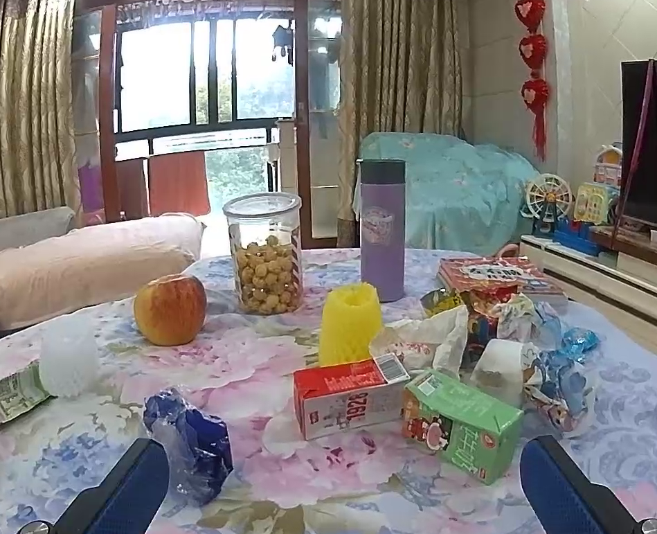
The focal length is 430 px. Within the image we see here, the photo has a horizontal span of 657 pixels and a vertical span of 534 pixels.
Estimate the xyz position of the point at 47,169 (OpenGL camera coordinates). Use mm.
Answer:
(-1788, 674, -2309)

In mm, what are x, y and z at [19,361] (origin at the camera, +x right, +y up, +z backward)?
(-406, -109, -452)

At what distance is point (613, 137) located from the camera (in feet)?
5.754

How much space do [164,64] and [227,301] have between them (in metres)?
3.779

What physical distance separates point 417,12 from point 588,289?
7.417 feet

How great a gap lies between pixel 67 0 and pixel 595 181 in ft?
10.934

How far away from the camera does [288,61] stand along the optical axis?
3210mm

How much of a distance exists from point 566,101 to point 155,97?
337.5 cm

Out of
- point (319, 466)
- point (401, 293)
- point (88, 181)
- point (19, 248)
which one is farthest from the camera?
point (88, 181)

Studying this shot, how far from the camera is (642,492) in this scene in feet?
0.751

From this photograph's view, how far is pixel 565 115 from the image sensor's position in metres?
2.023

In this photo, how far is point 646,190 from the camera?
1.450m

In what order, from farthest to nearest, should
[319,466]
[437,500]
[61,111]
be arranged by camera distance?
[61,111] → [319,466] → [437,500]

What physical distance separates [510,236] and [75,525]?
2319mm

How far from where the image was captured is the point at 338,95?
284.6cm

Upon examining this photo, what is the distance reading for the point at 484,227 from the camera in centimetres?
211.4

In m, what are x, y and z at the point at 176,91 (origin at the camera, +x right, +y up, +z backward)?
(-1.413, 1.675, -3.670)

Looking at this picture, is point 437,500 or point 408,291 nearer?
point 437,500

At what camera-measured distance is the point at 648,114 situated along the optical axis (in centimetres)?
136.0

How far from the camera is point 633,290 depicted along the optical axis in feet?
4.505

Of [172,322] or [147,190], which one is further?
[147,190]

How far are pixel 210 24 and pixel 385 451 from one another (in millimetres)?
4194
